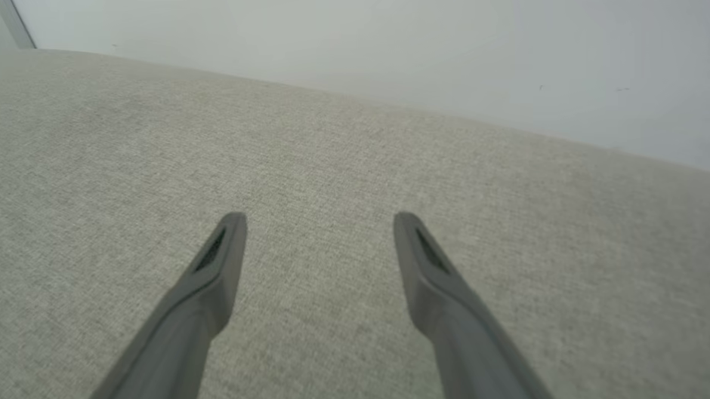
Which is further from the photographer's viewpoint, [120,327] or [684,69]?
[684,69]

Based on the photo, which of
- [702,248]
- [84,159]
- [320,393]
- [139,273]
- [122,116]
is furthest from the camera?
[122,116]

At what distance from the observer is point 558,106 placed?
16.17 inches

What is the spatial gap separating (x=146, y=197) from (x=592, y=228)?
218mm

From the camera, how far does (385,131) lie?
0.25m

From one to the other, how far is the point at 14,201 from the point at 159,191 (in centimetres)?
8.0

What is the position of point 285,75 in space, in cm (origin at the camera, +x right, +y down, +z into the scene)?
(-10.0, -17.8, 51.7)

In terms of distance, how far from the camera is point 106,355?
11.9 cm

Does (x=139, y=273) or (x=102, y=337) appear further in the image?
(x=139, y=273)

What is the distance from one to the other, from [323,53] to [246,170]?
32.5 cm

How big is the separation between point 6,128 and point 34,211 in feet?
0.40

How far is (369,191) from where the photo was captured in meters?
0.19

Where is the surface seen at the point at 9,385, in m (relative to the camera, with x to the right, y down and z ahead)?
(-0.117, 0.064, 0.108)

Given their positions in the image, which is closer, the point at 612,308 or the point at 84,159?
the point at 612,308

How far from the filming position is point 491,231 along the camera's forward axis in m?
0.17

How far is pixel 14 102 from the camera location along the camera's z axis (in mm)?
269

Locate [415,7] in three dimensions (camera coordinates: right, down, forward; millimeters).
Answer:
(63, -207, 402)

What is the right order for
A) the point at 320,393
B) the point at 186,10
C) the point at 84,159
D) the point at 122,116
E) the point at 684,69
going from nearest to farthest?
the point at 320,393 → the point at 84,159 → the point at 122,116 → the point at 684,69 → the point at 186,10

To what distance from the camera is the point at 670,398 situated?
12.1 centimetres

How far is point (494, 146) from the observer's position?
244 millimetres

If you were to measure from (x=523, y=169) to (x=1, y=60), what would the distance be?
53.0 centimetres

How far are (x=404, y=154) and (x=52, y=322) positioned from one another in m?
0.19

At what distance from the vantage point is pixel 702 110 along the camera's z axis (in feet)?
1.19
